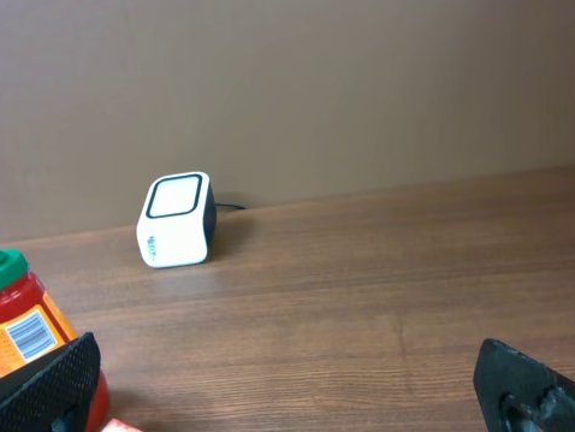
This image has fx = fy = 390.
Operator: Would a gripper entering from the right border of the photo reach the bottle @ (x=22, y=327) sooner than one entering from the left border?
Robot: No.
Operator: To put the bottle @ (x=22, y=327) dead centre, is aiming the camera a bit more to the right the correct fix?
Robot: No.
